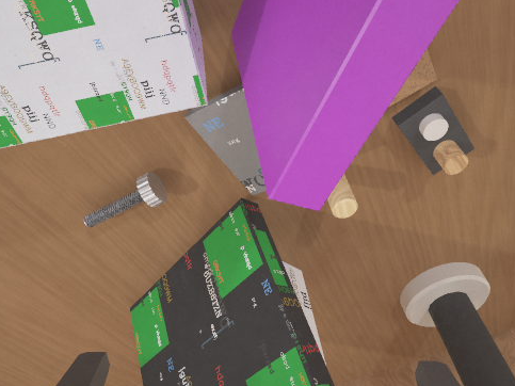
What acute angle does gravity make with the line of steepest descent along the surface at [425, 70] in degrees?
90°
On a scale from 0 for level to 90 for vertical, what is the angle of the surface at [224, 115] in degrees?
14°
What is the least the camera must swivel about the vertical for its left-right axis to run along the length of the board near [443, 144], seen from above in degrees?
49°
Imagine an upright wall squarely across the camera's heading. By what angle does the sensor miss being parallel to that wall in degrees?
50°
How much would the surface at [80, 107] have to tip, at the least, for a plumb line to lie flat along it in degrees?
90°
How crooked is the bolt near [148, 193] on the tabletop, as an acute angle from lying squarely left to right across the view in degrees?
27°
